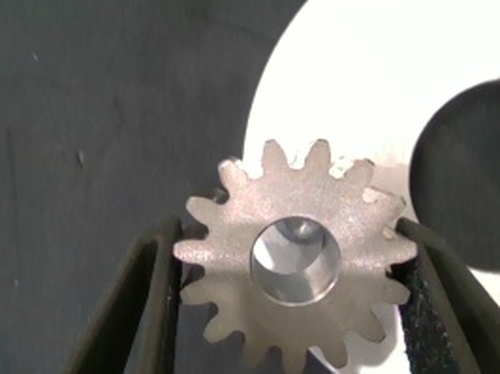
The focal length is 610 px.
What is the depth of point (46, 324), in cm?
18.0
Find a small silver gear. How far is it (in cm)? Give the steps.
Position in the image: (296, 318)
Endpoints: (268, 350), (328, 144)
Span in the image = sqrt((328 - 268)^2 + (350 - 144)^2) = 215 px
True span ≈ 3.7 cm
Distance = focal length * true span / span in the image = 610 * 3.7 / 215 = 10.5 cm
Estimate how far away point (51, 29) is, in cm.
17.1
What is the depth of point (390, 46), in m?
0.162
